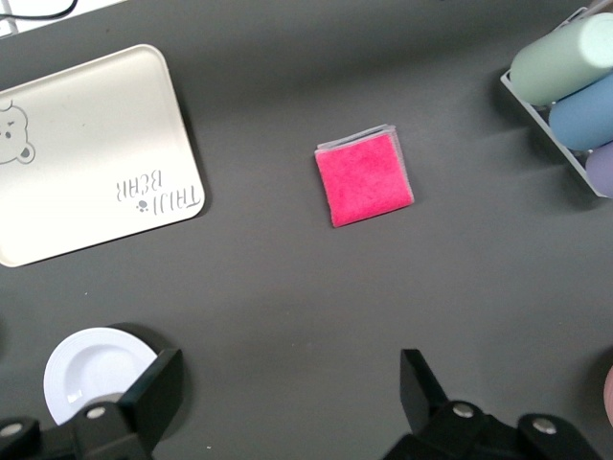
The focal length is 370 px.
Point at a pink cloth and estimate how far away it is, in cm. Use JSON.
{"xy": [362, 172], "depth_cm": 53.1}
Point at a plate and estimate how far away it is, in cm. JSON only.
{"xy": [97, 363], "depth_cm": 62.4}
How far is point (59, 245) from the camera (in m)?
0.61
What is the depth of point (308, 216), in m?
0.56
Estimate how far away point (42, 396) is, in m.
0.65
